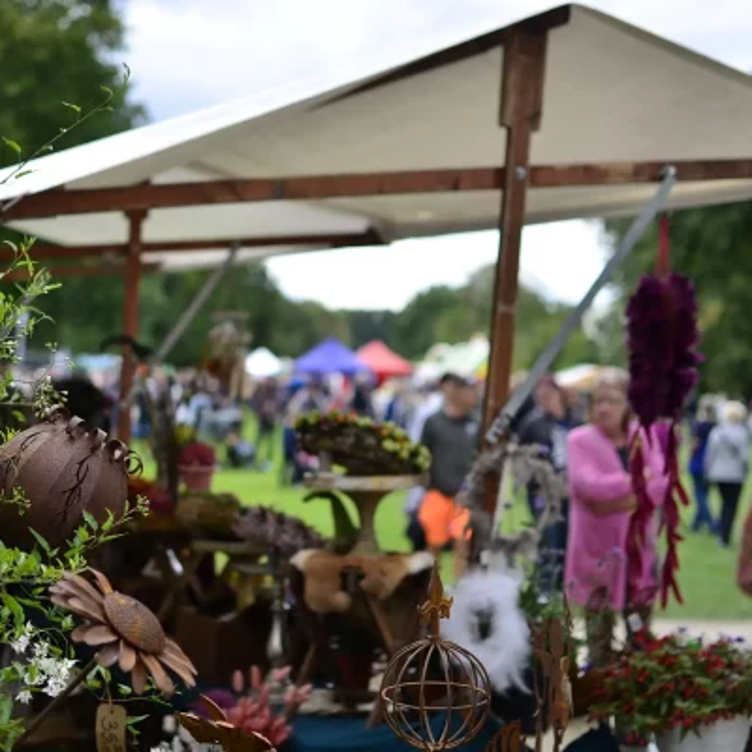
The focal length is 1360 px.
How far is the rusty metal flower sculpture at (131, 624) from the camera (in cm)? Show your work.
Edges: (60, 576), (174, 690)
Real span ~ 27.5 cm
Apparent span = sqrt((174 - 60)**2 + (690 - 576)**2) = 161 px
Depth = focal length * real span / apparent span = 1360 * 27.5 / 161 = 232.3 cm
